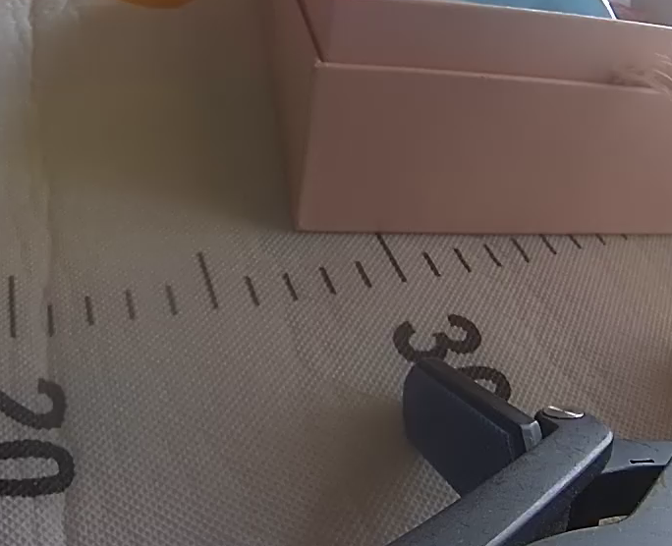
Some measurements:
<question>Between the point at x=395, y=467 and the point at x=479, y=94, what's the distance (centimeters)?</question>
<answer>9.0 cm</answer>
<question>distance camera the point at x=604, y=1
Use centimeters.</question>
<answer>19.8 cm</answer>
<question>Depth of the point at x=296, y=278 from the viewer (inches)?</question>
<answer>7.4 in</answer>
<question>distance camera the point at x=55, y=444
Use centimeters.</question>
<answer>14.1 cm</answer>
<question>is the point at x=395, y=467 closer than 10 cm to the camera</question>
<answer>nope</answer>
